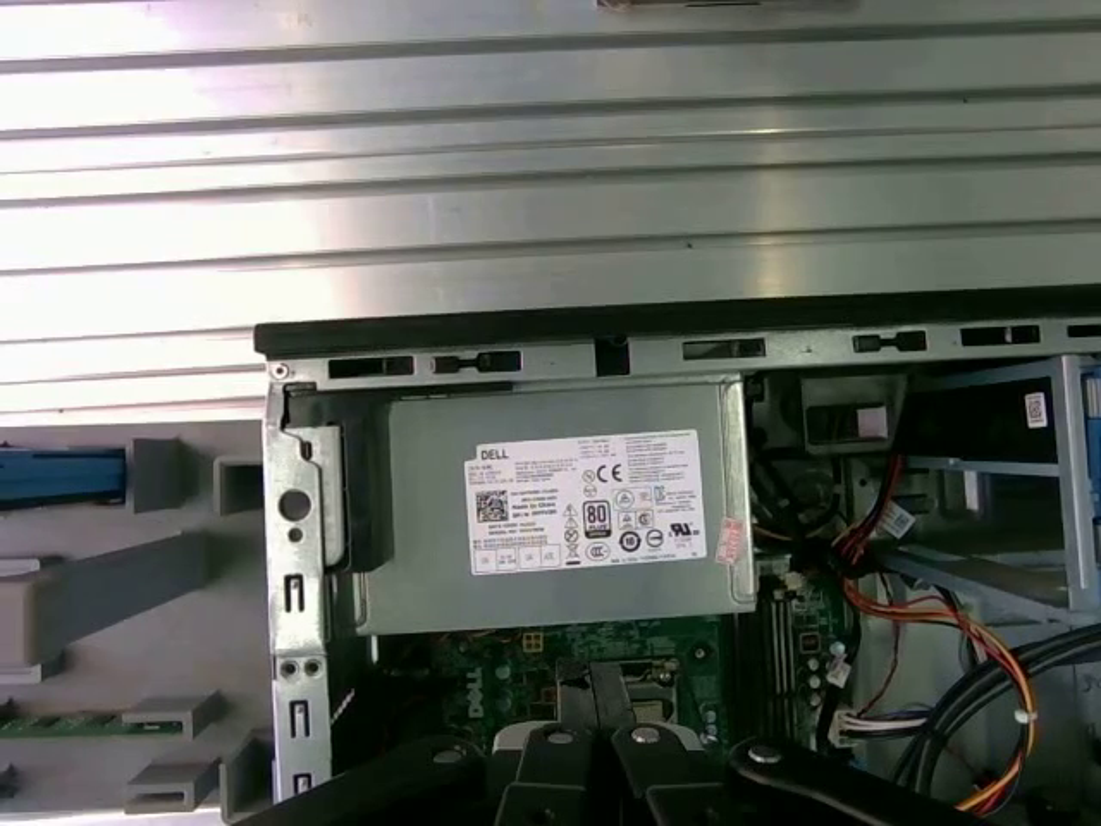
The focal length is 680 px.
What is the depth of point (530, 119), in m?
0.39
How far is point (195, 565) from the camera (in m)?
0.36
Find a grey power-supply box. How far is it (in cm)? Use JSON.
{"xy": [561, 508], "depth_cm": 22.3}
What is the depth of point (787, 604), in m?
0.36
